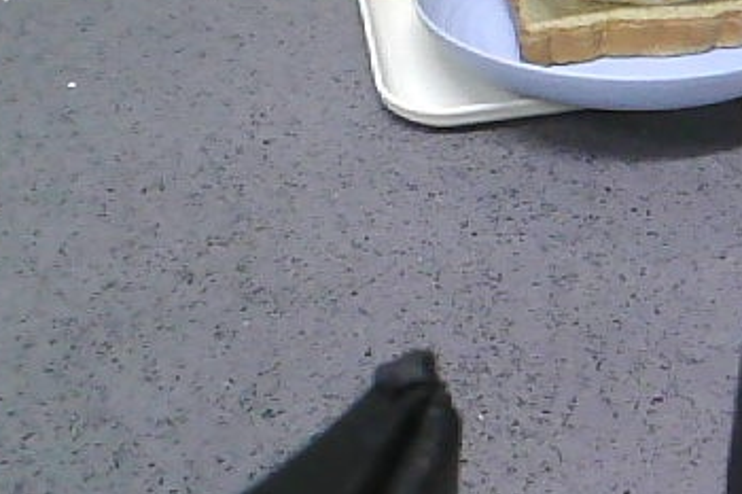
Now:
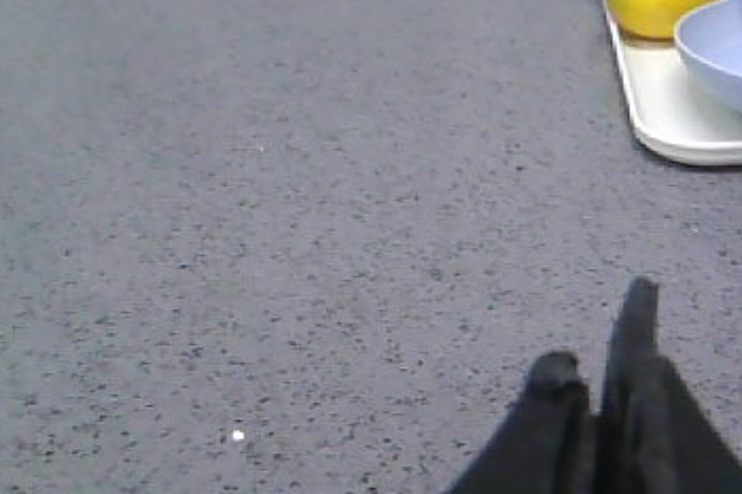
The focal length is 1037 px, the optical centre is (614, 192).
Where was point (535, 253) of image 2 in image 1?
[285, 242]
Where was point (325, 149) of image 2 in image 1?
[61, 135]
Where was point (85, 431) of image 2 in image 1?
out of view
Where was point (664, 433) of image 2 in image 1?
on the gripper
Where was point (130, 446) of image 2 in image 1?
out of view
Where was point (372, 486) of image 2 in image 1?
out of view
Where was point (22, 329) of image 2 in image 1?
out of view
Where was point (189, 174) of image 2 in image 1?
out of view
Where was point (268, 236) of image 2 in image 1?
[10, 247]
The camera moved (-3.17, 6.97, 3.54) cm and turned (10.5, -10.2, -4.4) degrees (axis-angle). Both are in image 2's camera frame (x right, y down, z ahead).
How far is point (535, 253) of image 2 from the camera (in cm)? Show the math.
Match in image 1: (285, 242)
Lens distortion: small
Corrected for the turn = (285, 242) rotated by (-10.5, 10.2, 4.4) degrees = (464, 412)
Disparity in y = 412 - 253 = 159 px
Pixels from centre = 412 - 192 = 220 px
Depth = (focal length * move down - pixels from centre * move ahead) / disparity = (1037 * 6.97 - 220 * 3.54) / 159 = (7227.89 - 778.8) / 159 = 6449.09 / 159 = 40.6 cm
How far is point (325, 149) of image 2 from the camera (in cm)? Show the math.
Match in image 1: (61, 135)
Lens distortion: small
Corrected for the turn = (61, 135) rotated by (-10.5, 10.2, 4.4) degrees = (277, 291)
Disparity in y = 291 - 149 = 142 px
Pixels from centre = 291 - 192 = 99 px
Depth = (focal length * move down - pixels from centre * move ahead) / disparity = (1037 * 6.97 - 99 * 3.54) / 142 = (7227.89 - 350.46) / 142 = 6877.43 / 142 = 48.4 cm
